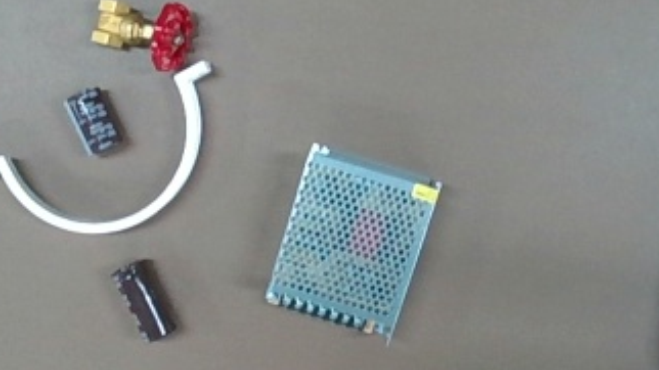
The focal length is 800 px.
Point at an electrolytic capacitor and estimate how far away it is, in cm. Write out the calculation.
Position in the image: (144, 299)
Edges: (129, 265), (162, 337)
Size in pixels = √((162 - 129)² + (337 - 265)²) = 79 px
Actual size ≈ 6.2 cm
Depth = focal length × actual size / size in pixels = 800 × 6.2 / 79 = 62.8 cm
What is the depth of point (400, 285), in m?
0.593
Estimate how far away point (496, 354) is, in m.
0.635
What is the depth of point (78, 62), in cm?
62.1
